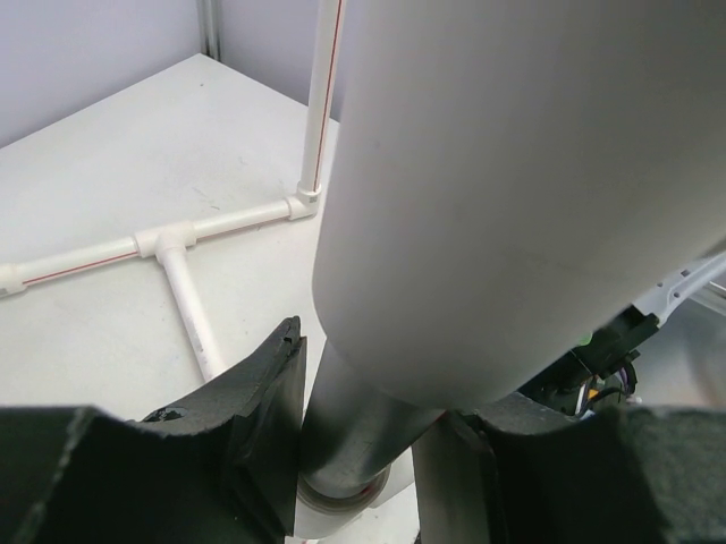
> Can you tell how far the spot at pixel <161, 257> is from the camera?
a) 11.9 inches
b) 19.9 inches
b) 19.9 inches
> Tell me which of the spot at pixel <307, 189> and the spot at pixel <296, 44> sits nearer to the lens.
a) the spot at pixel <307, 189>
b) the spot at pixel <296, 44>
a) the spot at pixel <307, 189>
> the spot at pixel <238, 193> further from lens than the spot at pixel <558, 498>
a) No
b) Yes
b) Yes
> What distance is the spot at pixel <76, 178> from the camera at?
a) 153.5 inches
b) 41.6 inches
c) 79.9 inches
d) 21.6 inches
d) 21.6 inches
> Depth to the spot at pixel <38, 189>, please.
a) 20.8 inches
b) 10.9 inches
a) 20.8 inches
